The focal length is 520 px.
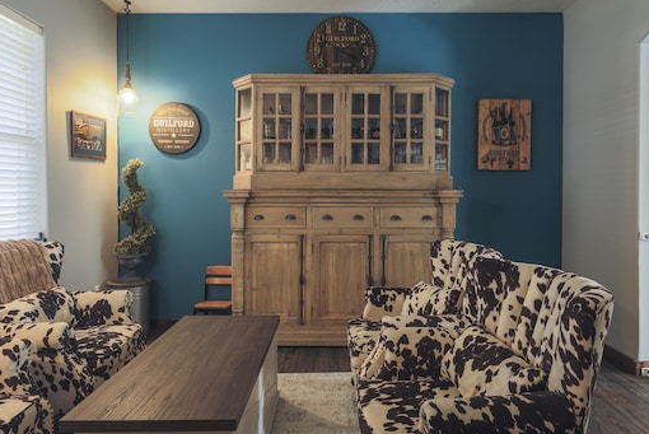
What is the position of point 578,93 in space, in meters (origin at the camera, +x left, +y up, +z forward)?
(-2.19, 1.06, 4.44)

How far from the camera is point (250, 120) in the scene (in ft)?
14.7

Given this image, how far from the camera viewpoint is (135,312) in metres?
4.48

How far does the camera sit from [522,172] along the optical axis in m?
4.79

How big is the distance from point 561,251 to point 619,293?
107cm

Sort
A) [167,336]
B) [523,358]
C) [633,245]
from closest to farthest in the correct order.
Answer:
[523,358] < [167,336] < [633,245]

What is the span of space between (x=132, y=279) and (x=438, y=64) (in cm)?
333

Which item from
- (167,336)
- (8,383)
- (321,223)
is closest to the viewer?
(8,383)

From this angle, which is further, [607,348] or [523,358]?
[607,348]

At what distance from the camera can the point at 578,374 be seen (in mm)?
1451

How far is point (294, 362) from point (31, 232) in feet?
6.81

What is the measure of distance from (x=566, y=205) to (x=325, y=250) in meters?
2.28

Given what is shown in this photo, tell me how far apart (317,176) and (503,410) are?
3.07 m

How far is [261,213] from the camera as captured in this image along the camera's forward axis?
427 centimetres

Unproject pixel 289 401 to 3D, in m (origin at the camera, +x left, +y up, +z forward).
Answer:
(0.21, -1.09, 3.05)

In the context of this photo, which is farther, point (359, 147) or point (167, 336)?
point (359, 147)

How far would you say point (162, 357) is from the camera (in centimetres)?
231

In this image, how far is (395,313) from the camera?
10.3 ft

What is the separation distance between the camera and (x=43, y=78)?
3.78 m

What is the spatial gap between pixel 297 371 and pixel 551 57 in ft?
11.8

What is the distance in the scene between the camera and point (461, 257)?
2757 mm

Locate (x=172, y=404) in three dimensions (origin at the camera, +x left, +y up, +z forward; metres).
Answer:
(0.51, -0.63, 1.77)

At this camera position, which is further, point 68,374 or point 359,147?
point 359,147
